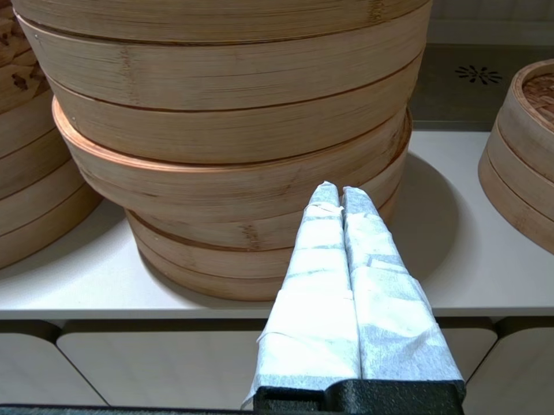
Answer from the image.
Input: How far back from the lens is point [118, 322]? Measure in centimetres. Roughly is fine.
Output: 32 centimetres.
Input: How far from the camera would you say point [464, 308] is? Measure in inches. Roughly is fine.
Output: 11 inches.
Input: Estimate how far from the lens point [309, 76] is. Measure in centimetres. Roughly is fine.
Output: 18 centimetres.
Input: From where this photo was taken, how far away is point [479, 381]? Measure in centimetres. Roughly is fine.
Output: 38 centimetres.
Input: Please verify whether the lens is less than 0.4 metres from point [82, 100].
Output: Yes.
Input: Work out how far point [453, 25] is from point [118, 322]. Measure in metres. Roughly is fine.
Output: 0.72 metres.
